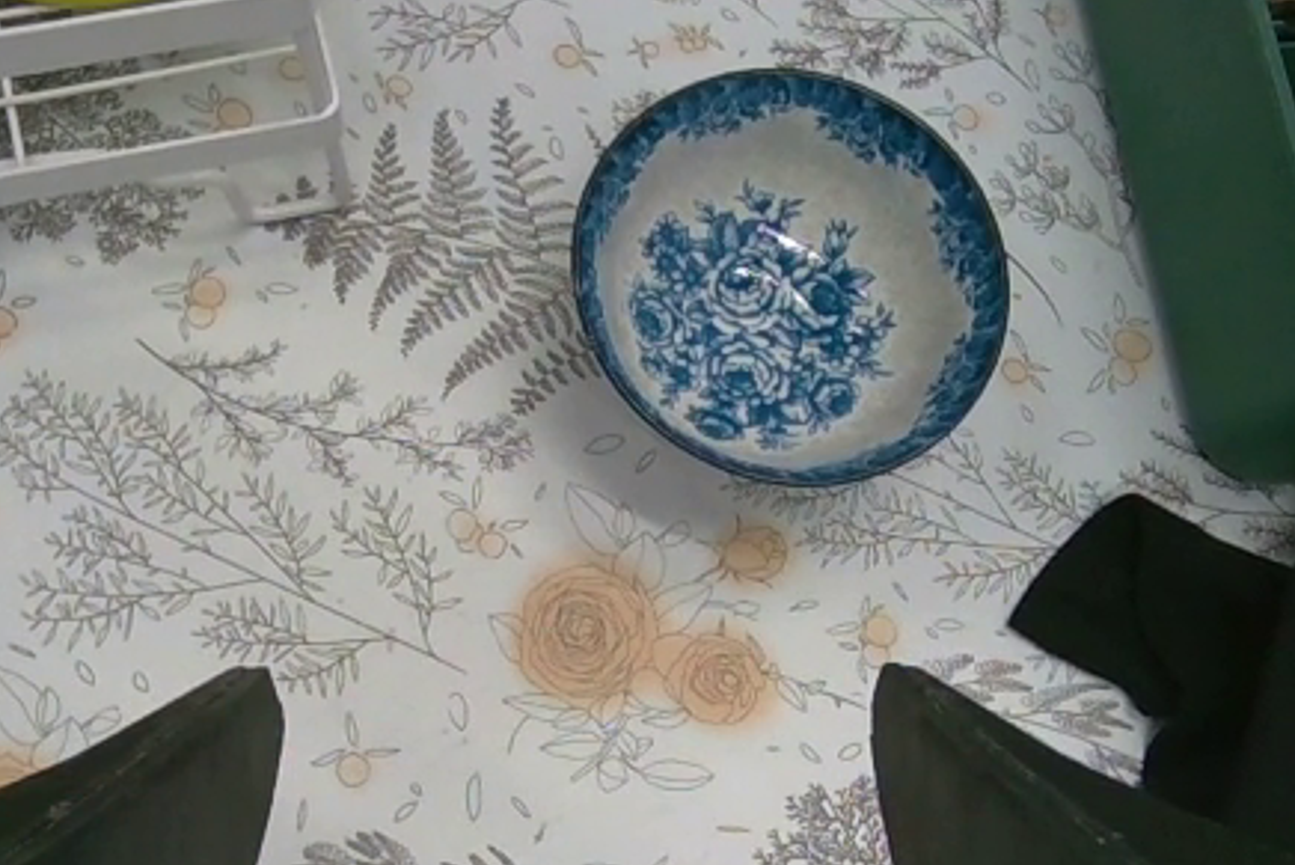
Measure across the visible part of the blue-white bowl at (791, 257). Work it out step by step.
Physical size ≈ 11.8 cm
Edge pixels: (574, 279), (1005, 279)
Size in the image = 1005 − 574 = 431 px
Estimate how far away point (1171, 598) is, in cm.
34.7
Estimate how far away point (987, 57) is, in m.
0.393
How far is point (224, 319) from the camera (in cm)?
35.0
